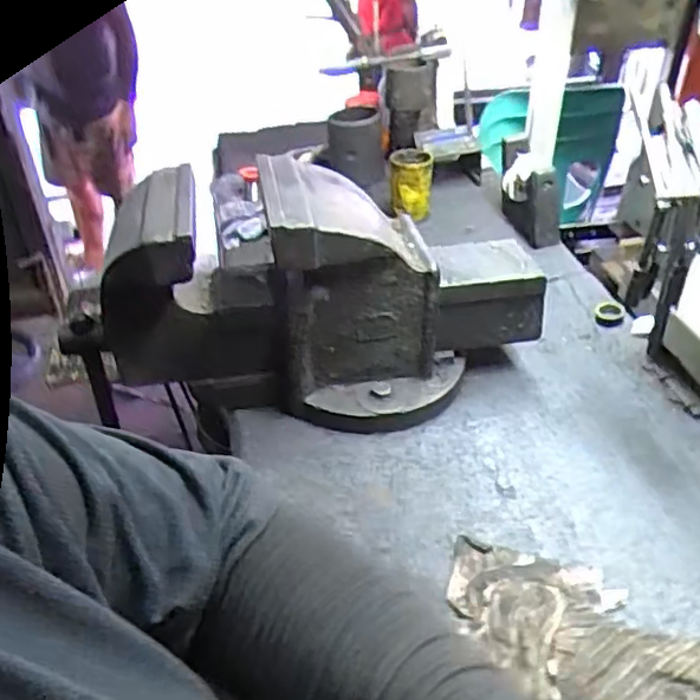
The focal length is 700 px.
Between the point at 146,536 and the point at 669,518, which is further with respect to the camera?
the point at 669,518

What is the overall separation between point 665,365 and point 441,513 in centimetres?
39.5

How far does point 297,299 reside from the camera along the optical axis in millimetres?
786

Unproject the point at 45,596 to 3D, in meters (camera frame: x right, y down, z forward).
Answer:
(-0.107, 0.087, 0.247)

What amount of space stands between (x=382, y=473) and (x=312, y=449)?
9.1 cm

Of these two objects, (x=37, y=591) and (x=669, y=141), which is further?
(x=669, y=141)

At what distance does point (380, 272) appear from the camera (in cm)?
78.7

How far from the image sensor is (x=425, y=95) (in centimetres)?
143.9

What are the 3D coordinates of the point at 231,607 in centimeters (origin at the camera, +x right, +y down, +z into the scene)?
(-5.2, 11.2, 30.7)

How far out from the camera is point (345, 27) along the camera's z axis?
1714 millimetres

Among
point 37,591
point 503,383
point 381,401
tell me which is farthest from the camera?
point 503,383

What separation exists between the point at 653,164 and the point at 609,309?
0.329 m

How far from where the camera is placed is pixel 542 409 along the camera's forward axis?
89.0cm

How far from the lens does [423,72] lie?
1371 millimetres

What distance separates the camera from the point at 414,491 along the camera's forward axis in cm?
78.2

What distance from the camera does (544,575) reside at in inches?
26.39

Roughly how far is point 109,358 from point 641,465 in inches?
25.37

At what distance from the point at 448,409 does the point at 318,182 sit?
32.3 cm

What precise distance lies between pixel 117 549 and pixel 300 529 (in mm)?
83

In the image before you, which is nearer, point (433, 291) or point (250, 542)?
point (250, 542)

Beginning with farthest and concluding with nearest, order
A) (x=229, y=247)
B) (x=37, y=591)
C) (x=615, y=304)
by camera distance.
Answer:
(x=229, y=247) > (x=615, y=304) > (x=37, y=591)

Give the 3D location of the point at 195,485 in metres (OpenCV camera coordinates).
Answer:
(-0.074, 0.065, 0.336)

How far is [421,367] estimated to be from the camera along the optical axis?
0.889 metres
